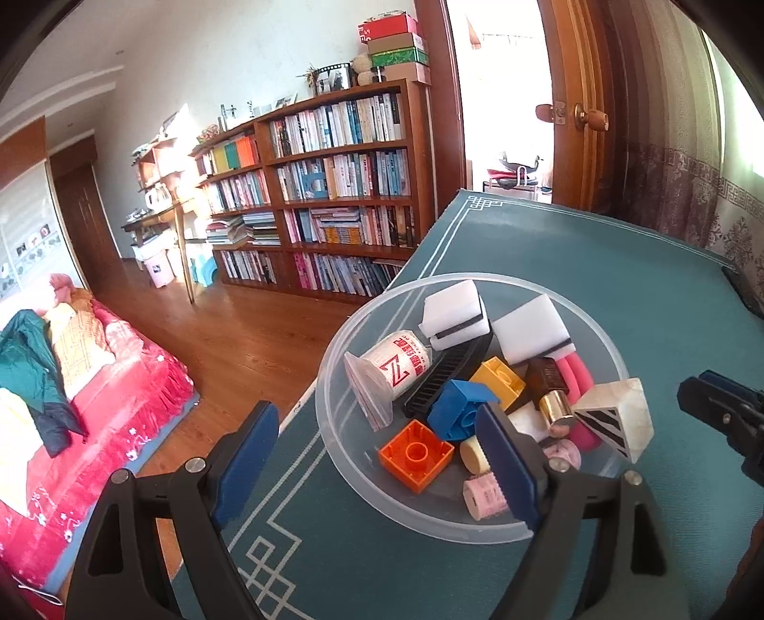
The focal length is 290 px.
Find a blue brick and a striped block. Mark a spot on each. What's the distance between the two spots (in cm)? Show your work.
Blue brick: at (461, 405), depth ≈ 14.5 cm
Striped block: at (616, 419), depth ≈ 10.6 cm
Difference in the image plane ≈ 7.8 cm
Depth difference = 14.5 − 10.6 = 3.9 cm
Total distance = √(difference in the image plane² + depth difference²) = √(7.8² + 3.9²) = 8.7 cm
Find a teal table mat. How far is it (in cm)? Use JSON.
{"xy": [620, 267], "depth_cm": 30.3}
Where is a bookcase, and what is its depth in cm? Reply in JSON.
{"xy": [334, 191], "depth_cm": 126.9}
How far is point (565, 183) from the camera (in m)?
0.49
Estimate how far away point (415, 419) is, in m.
0.17
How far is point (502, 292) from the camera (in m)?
0.25
